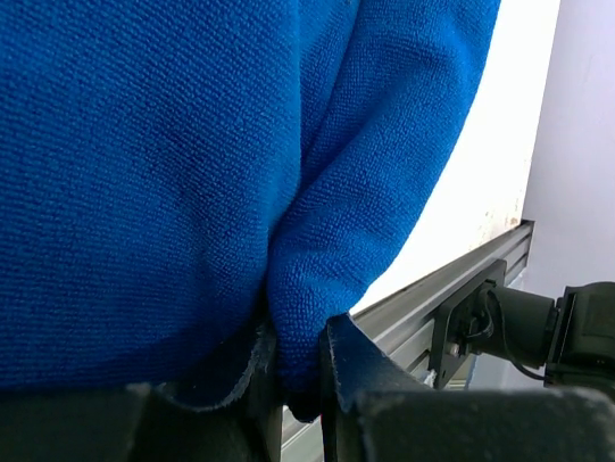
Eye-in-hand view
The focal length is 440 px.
Depth reading at point column 612, row 206 (mm)? Answer in a sentence. In this image, the depth of point column 612, row 206 is roughly 571 mm.
Depth reading at the towel at column 351, row 228 (mm)? Answer in a sentence. In this image, the depth of the towel at column 351, row 228 is roughly 117 mm.
Depth reading at the cloth at column 335, row 285 (mm)? Answer in a sentence. In this image, the depth of the cloth at column 335, row 285 is roughly 115 mm.
Depth reading at point column 288, row 14 (mm)? Answer in a sentence. In this image, the depth of point column 288, row 14 is roughly 93 mm.
Depth reading at point column 61, row 307 (mm)? Answer in a sentence. In this image, the depth of point column 61, row 307 is roughly 84 mm.
Depth reading at point column 516, row 0 (mm)? Answer in a sentence. In this image, the depth of point column 516, row 0 is roughly 355 mm.
